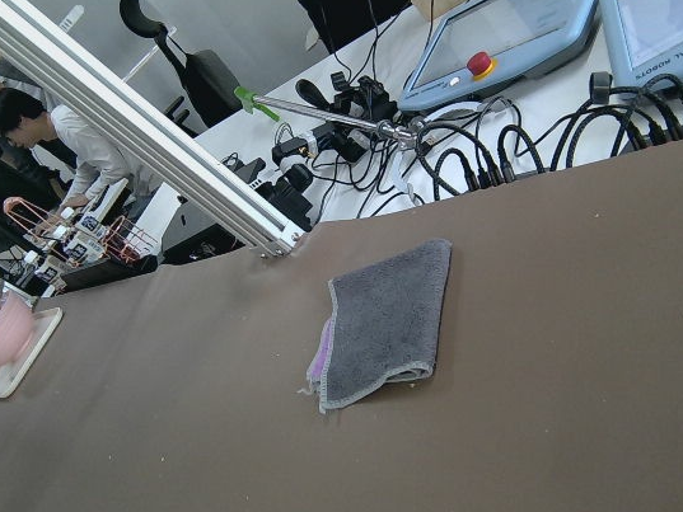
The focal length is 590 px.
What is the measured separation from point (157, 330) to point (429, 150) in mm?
456

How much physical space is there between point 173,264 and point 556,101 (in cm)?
64.2

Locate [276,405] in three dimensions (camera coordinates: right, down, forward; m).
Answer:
(-0.058, 0.133, 0.518)

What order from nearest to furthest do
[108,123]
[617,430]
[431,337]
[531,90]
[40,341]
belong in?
1. [617,430]
2. [431,337]
3. [108,123]
4. [531,90]
5. [40,341]

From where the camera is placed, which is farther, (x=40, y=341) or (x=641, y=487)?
(x=40, y=341)

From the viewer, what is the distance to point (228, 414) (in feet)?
1.86

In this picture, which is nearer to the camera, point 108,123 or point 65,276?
point 108,123

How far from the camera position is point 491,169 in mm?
596

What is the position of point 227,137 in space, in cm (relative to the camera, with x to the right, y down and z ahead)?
(-31.7, -32.7, 162.8)

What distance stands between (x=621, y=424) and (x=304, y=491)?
23.1cm

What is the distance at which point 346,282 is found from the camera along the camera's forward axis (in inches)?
20.59

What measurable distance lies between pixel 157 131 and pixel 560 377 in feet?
1.40

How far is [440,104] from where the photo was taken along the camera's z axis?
0.80 m

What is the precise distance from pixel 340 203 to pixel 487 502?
620mm

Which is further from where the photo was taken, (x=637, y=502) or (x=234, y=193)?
(x=234, y=193)

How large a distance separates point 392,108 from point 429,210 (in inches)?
16.50

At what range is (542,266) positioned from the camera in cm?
39.8

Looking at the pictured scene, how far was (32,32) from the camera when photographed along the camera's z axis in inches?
19.86

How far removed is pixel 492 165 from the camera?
59.6 centimetres

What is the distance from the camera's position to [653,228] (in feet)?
1.16

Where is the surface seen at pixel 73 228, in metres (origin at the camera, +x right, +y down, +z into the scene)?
(-0.625, -0.065, 1.363)

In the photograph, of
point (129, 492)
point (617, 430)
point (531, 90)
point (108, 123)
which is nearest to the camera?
point (617, 430)

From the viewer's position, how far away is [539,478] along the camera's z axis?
0.31m
